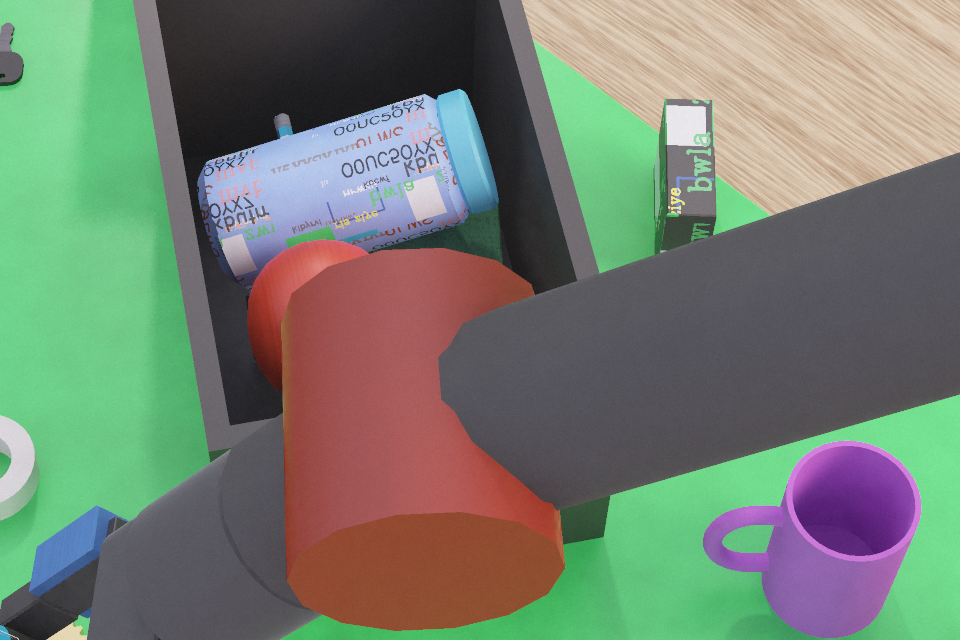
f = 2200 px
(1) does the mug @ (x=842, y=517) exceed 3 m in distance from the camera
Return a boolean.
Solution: false
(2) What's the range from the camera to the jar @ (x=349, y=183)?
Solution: 1.110 m
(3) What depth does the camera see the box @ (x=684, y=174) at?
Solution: 1.224 m
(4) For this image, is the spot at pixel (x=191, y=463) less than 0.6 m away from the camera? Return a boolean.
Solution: false
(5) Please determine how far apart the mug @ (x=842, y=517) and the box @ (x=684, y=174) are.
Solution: 0.208 m
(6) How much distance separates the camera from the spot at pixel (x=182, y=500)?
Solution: 0.852 m
